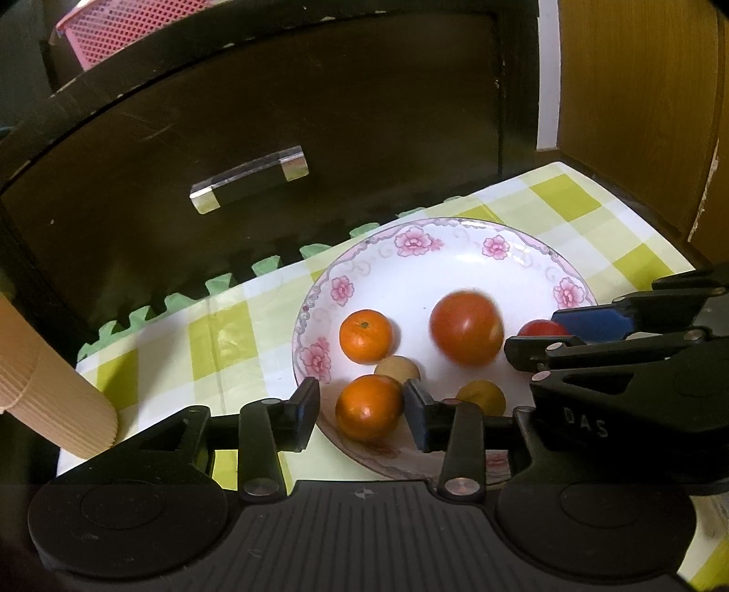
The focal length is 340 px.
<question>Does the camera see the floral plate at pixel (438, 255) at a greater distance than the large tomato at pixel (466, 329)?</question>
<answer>Yep</answer>
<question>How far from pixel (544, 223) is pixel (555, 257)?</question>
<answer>Approximately 8.5 cm</answer>
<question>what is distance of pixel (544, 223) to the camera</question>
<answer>Approximately 26.6 cm</answer>
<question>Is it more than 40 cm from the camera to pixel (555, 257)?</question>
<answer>Nope</answer>
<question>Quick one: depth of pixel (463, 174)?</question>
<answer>Approximately 29.8 cm</answer>
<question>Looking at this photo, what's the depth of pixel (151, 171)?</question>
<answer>Approximately 20.9 cm</answer>
